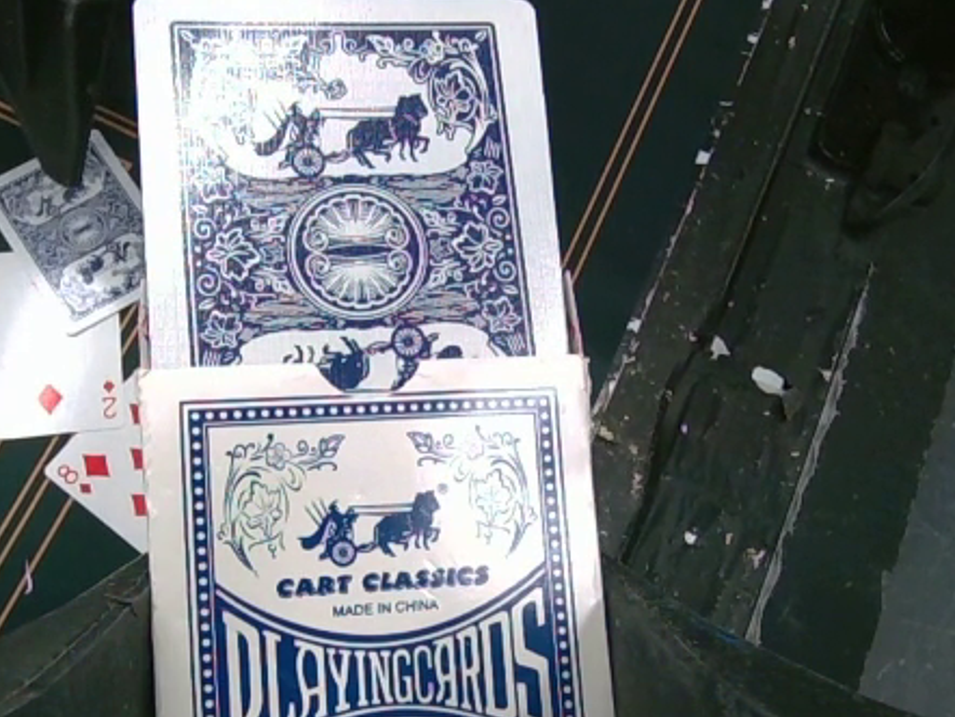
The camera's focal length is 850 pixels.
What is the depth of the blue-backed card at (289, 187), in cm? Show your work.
Real size ≈ 6.3 cm
Endpoints: (146, 194), (549, 175)
Size in the image = √((549 − 146)² + (194 − 175)²) = 403 px
Distance from the camera = focal length × real size ÷ size in the image = 850 × 6.3 ÷ 403 = 13.3 cm
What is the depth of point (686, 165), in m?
0.435
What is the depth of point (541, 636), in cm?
11.9
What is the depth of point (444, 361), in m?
0.126
